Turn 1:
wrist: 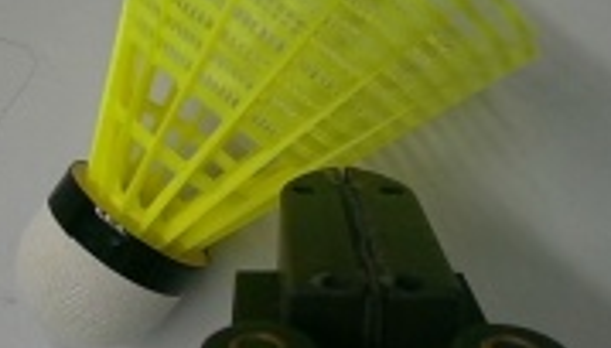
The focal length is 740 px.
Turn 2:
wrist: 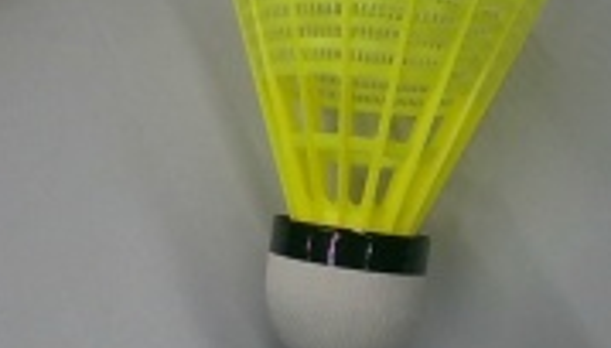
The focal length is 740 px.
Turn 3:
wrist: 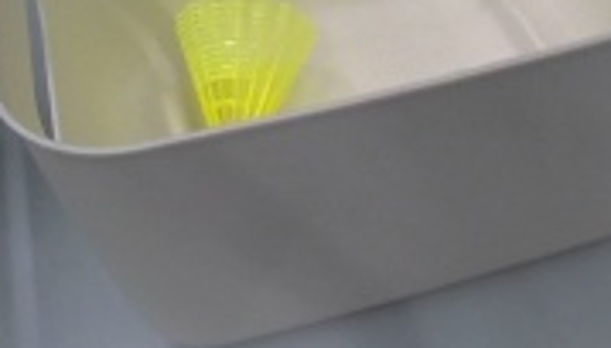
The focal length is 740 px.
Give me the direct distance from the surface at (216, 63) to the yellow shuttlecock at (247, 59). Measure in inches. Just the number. 0.5
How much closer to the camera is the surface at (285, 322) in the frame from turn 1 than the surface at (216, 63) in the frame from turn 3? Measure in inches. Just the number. 9.6
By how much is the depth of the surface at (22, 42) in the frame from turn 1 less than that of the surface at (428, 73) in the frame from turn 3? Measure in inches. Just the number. 8.3
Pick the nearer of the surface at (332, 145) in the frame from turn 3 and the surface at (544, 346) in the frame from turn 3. surface at (332, 145) in the frame from turn 3
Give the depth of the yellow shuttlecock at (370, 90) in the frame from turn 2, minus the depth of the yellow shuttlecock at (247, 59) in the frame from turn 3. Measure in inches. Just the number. -7.9
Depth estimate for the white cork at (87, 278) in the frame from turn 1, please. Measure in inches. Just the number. 3.8
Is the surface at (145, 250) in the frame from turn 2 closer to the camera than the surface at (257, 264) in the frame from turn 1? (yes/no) No.
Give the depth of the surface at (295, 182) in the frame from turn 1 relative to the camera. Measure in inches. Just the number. 3.8
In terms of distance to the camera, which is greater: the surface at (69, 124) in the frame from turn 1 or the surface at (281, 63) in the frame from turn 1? surface at (69, 124) in the frame from turn 1
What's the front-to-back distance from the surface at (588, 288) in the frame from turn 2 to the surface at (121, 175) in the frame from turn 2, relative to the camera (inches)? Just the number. 0.8
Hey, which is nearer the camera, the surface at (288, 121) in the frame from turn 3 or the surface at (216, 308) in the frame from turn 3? surface at (288, 121) in the frame from turn 3
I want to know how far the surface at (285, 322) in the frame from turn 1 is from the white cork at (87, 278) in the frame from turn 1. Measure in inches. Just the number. 1.3
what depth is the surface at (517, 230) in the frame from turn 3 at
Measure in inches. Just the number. 10.6
